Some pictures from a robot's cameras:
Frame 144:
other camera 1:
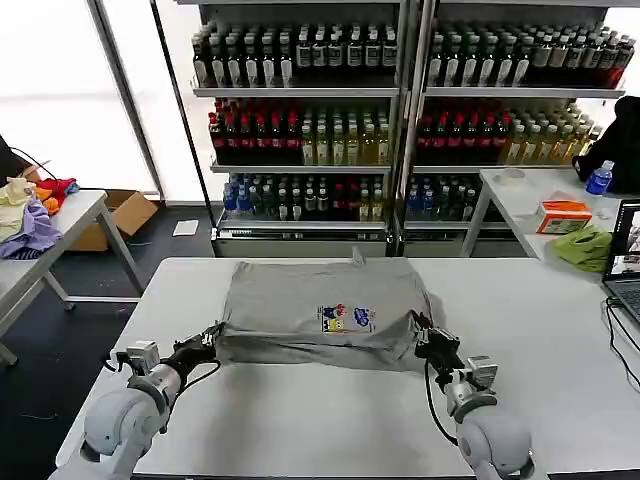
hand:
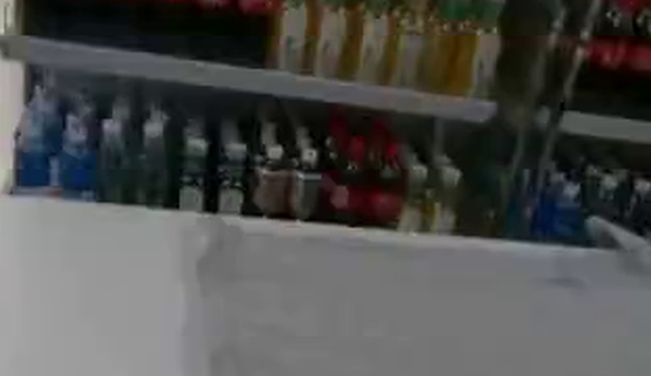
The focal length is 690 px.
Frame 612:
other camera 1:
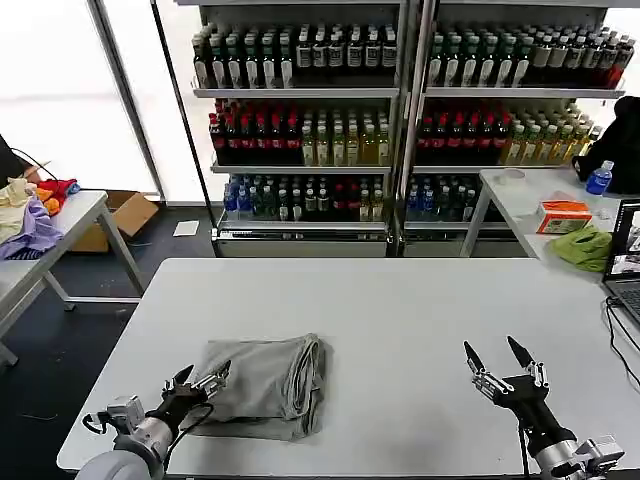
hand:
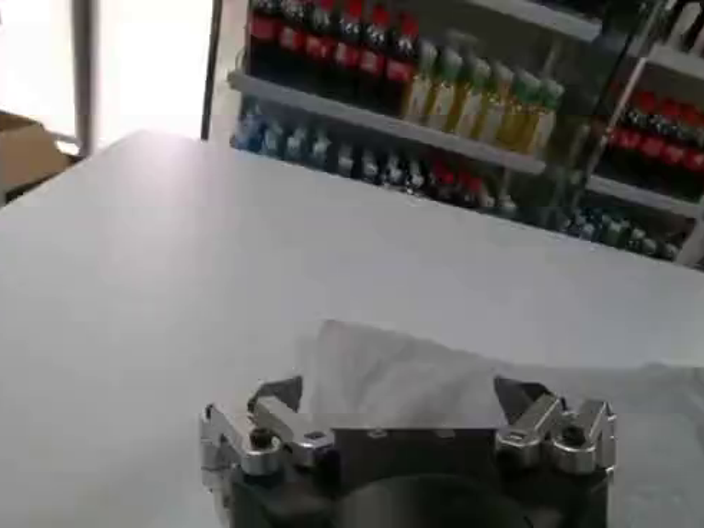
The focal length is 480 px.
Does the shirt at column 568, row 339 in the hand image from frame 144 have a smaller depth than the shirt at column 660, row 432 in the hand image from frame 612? no
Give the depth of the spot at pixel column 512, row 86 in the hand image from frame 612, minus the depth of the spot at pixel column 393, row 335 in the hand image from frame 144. 84.3 cm
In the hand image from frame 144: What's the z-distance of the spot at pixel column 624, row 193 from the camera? 146.3 cm
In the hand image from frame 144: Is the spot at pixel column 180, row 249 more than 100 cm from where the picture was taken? no
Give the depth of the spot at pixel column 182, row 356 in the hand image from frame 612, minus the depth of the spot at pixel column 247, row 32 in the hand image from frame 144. -96.8 cm
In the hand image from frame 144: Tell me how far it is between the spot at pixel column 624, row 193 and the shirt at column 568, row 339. 112.2 cm
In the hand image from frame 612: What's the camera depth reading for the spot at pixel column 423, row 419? 26.7 cm
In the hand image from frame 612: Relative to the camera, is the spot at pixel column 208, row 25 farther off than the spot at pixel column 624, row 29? yes
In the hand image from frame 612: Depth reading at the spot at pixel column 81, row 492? 19.0 cm
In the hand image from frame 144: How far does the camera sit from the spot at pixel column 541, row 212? 144.8 cm
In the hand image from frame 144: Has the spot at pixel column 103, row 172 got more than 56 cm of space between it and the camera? yes
